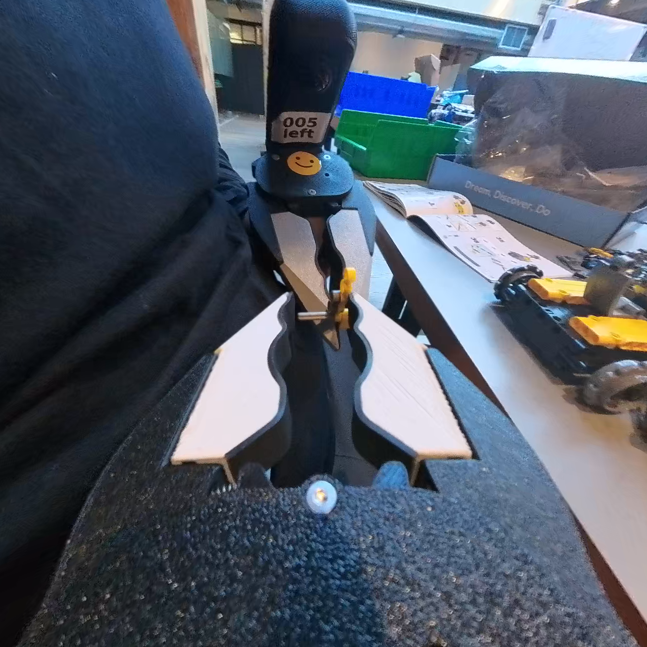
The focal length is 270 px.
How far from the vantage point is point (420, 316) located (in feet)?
0.886

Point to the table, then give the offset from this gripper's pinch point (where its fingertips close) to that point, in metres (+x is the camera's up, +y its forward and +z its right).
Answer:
(558, 441), offset (-0.081, 0.001, 0.134)

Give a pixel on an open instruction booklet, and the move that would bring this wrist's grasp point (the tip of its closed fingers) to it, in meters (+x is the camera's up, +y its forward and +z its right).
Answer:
(473,238), offset (0.101, 0.213, 0.202)

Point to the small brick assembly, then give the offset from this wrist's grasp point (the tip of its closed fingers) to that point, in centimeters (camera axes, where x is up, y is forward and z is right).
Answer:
(341, 302), offset (-0.3, -0.2, 1.0)

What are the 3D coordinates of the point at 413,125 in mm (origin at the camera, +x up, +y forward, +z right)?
(390, 534, 178)

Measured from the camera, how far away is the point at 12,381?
0.297 ft

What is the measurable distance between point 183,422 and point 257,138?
5.353m

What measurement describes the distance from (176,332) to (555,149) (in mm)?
655

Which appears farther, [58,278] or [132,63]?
[132,63]

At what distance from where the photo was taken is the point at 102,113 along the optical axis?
0.110m

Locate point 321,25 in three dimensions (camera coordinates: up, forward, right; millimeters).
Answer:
(145, 132, -1)

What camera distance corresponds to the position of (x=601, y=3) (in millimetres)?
4647

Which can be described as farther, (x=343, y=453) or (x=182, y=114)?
(x=343, y=453)

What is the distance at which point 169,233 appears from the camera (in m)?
0.165

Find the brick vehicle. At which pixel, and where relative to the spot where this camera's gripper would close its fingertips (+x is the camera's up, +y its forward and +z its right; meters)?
(574, 326), offset (-0.016, 0.031, 0.170)

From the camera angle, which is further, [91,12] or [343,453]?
[343,453]

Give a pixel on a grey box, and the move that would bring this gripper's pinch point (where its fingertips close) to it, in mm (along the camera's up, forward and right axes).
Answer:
(518,210), offset (175, 300, 326)

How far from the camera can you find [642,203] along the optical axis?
398 mm

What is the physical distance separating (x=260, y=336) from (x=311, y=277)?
0.079 metres

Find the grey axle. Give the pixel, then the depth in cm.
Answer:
(311, 316), 15.9 cm

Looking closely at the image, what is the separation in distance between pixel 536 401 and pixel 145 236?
24.4 cm

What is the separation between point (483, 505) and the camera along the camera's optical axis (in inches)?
2.13

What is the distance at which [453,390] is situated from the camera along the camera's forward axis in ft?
0.261
